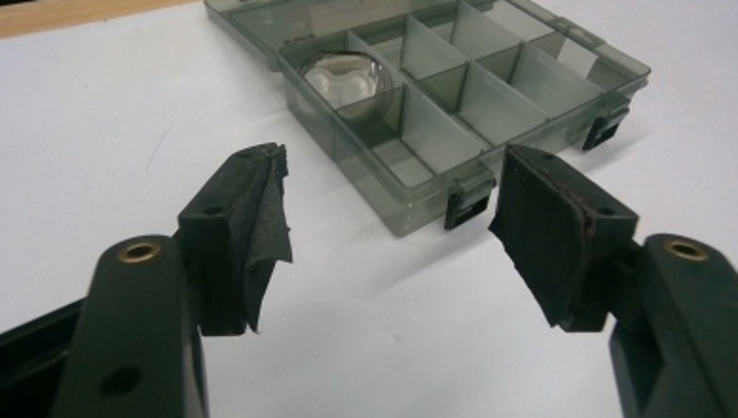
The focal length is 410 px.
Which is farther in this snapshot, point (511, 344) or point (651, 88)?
point (651, 88)

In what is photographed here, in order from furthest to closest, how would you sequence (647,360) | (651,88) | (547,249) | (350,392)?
(651,88)
(350,392)
(547,249)
(647,360)

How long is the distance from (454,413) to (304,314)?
7.4 centimetres

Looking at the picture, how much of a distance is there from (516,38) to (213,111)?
20.5 cm

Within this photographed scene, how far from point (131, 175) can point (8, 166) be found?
67 millimetres

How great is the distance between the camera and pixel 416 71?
0.29 meters

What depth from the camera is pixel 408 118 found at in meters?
0.24

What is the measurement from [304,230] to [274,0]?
0.801 ft

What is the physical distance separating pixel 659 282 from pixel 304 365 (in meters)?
0.14

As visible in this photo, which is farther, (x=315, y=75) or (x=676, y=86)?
(x=676, y=86)

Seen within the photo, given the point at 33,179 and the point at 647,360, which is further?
the point at 33,179

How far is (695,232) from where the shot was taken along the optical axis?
230 millimetres

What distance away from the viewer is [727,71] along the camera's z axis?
342mm

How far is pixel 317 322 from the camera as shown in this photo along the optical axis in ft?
0.60

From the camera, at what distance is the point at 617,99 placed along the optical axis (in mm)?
244

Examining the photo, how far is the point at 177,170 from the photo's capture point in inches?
9.15

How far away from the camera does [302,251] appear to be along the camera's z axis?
20.5 cm

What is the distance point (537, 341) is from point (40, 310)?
0.22 metres

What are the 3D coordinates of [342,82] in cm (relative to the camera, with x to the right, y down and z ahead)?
(-1.5, -7.3, 23.5)

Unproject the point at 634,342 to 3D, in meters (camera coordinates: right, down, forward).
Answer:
(0.046, 0.023, 0.071)

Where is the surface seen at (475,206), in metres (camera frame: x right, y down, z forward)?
(0.055, -0.002, 0.213)

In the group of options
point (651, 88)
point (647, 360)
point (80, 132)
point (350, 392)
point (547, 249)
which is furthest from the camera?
point (651, 88)

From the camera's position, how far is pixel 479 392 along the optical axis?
16.9 cm
